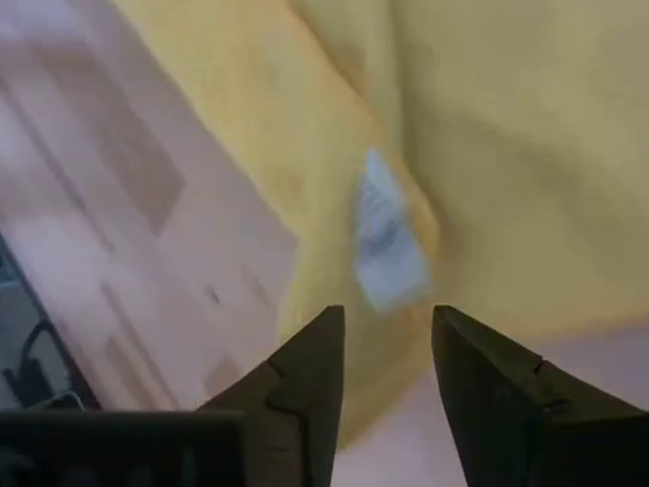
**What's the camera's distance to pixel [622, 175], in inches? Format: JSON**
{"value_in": 4.3}

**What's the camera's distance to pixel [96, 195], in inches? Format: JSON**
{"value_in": 11.0}

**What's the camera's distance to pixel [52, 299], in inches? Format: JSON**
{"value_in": 14.3}

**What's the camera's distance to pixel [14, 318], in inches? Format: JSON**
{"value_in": 15.4}

